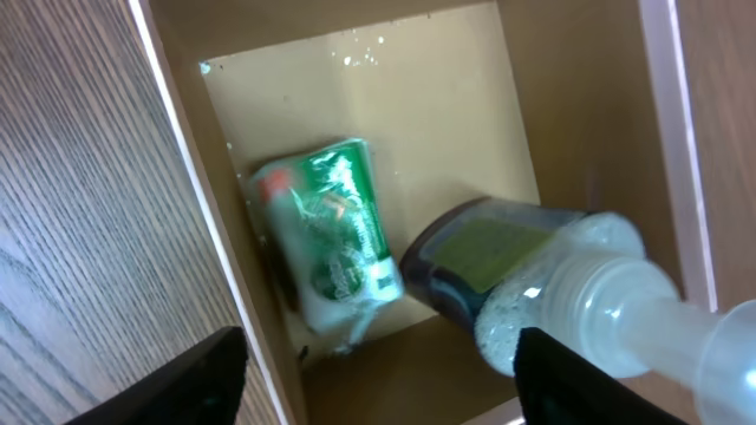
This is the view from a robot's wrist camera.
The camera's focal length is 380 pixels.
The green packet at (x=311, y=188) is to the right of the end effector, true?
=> no
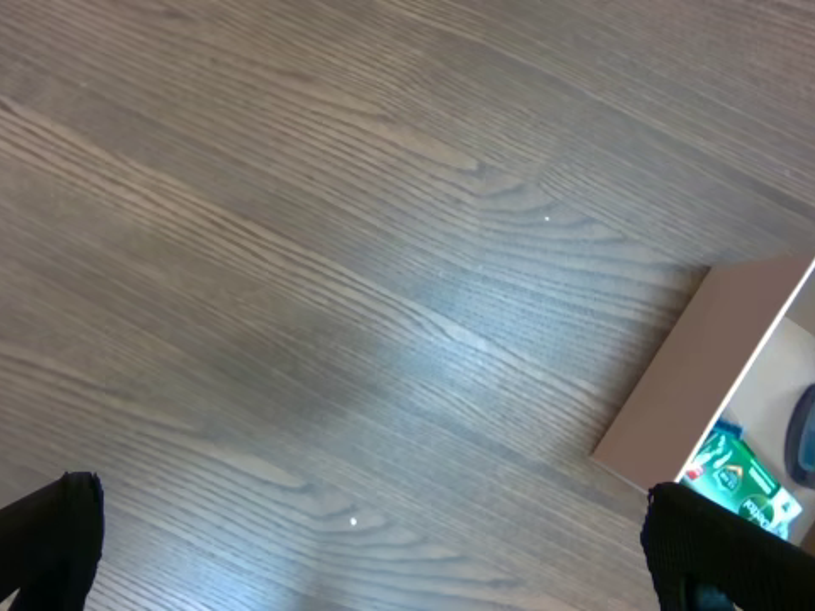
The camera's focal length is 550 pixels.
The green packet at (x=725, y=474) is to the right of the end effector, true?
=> yes
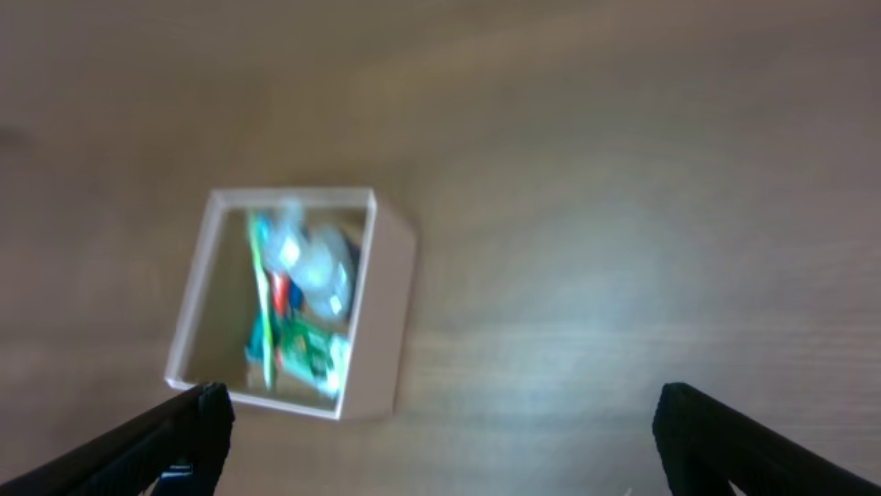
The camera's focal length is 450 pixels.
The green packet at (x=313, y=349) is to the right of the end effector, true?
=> no
